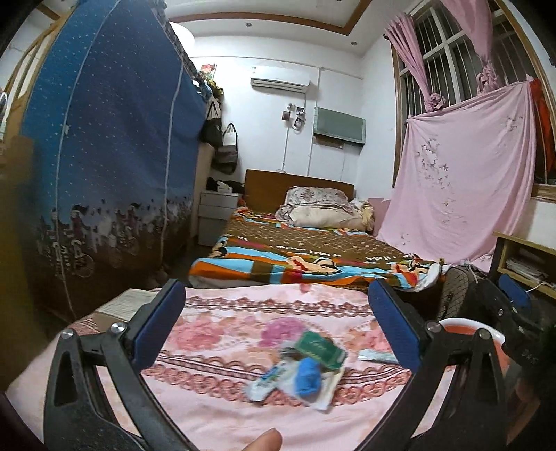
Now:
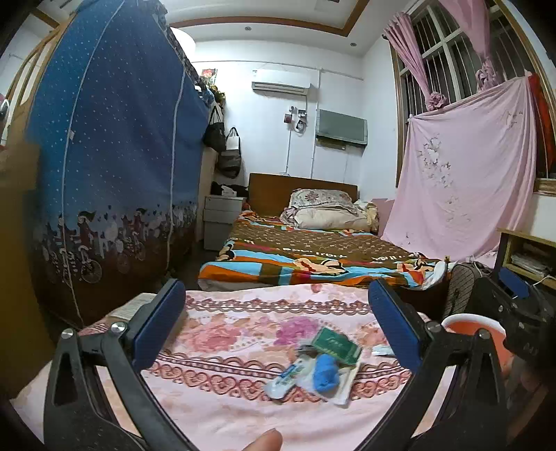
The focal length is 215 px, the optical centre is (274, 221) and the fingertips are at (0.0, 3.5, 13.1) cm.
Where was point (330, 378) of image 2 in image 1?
[312, 383]
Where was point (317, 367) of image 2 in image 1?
[300, 371]
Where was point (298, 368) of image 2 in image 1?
[280, 371]
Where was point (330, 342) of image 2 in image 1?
[313, 346]
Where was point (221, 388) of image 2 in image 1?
[201, 388]
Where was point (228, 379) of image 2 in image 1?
[210, 378]
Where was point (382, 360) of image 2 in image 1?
[368, 365]
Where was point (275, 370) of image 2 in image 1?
[256, 372]
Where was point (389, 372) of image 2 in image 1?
[375, 378]
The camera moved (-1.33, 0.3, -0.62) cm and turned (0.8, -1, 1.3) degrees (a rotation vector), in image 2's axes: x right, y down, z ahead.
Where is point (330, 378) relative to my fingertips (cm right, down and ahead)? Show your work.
Same point in image 1: (312, 383)
Lens distortion: too large to triangulate
Depth by eye ≈ 17.5 cm
Right of the camera ≈ 5.9 cm
Down from the camera ≈ 16.7 cm
Offset = (right, down, depth) − fingertips = (5.9, 16.7, 17.5) − (0.0, 3.5, 13.1) = (5.9, 13.2, 4.4) cm
Between the fingers? no
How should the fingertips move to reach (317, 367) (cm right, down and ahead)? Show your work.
Same point in image 1: (300, 371)
Lens distortion: too large to triangulate
Depth by eye ≈ 19.0 cm
Right of the camera ≈ 4.7 cm
Down from the camera ≈ 16.0 cm
Offset = (right, down, depth) − fingertips = (4.7, 16.0, 19.0) − (0.0, 3.5, 13.1) = (4.7, 12.5, 5.9) cm
Between the fingers? no
